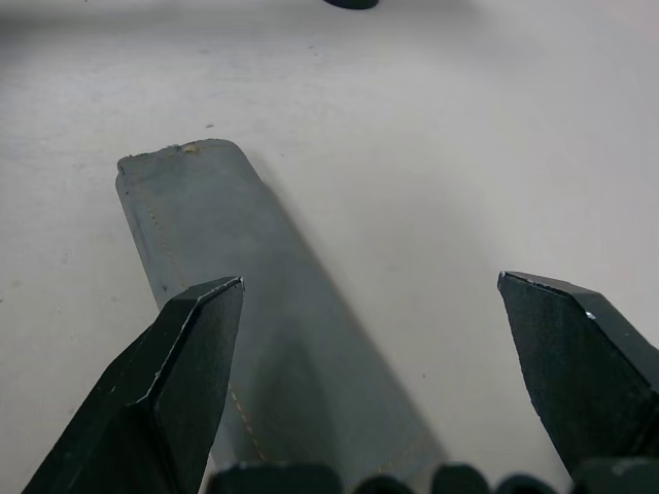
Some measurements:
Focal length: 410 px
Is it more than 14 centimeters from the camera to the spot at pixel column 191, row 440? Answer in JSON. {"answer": false}
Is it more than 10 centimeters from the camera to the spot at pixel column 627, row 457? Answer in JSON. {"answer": false}
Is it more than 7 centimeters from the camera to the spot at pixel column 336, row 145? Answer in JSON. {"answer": true}
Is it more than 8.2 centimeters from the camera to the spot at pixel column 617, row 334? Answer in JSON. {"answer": false}
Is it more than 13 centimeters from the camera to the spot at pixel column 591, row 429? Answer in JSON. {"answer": false}
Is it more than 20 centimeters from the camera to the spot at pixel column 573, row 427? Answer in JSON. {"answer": false}
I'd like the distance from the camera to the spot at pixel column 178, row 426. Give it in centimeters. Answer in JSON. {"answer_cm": 6.1}
